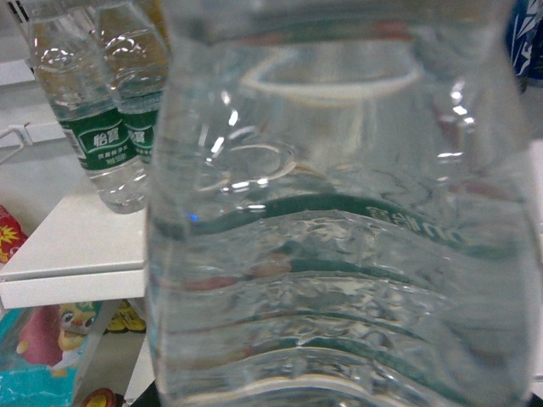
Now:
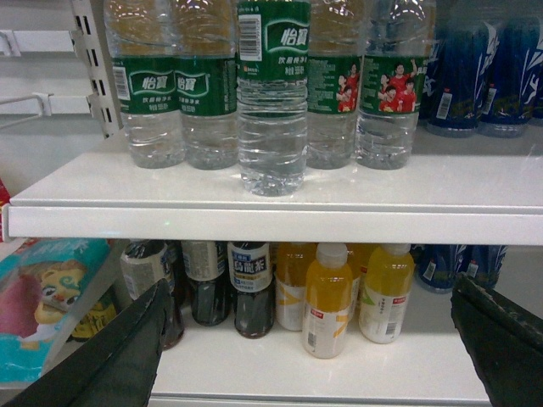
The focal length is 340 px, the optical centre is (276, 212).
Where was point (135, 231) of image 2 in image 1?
[115, 291]
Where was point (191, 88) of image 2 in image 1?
[142, 140]
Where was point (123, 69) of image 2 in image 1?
[71, 131]
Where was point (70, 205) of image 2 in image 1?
[52, 273]
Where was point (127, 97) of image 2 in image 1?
[83, 156]
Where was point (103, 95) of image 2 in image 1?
hidden
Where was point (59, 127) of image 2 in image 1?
[46, 152]
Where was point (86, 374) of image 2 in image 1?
on the gripper
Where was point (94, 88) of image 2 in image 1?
hidden
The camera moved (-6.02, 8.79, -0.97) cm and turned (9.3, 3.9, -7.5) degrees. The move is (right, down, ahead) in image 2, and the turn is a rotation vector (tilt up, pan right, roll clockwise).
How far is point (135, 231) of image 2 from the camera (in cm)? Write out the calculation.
In image 1: (115, 291)
Lens distortion: small
Without the rotation = (115, 291) rotated by (-9.3, -3.9, 7.5) degrees = (63, 330)
Shift in y = 330 - 231 = 99 px
Pixels from centre = 330 - 212 = 118 px
Depth = (focal length · move down - pixels from centre · move ahead) / shift = (340 · 8.79 - 118 · (-0.97)) / 99 = (2988.6 - (-114.46)) / 99 = 3103.06 / 99 = 31.3 cm
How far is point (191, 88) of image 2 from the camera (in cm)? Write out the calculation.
In image 1: (142, 140)
Lens distortion: small
Without the rotation = (142, 140) rotated by (-9.3, -3.9, 7.5) degrees = (125, 177)
Shift in y = 177 - 88 = 89 px
Pixels from centre = 177 - 212 = -35 px
Depth = (focal length · move down - pixels from centre · move ahead) / shift = (340 · 8.79 - (-35) · (-0.97)) / 89 = (2988.6 - 33.95) / 89 = 2954.65 / 89 = 33.2 cm
